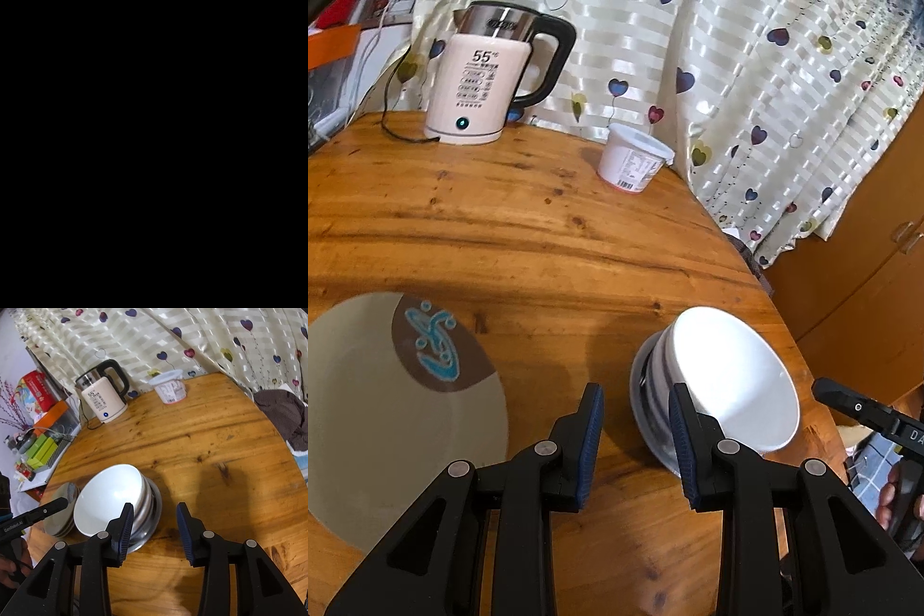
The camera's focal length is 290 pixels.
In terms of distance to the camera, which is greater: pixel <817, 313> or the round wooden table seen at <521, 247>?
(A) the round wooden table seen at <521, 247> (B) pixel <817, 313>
B
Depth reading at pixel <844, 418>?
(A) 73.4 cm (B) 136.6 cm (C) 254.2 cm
A
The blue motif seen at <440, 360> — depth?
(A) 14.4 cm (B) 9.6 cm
A
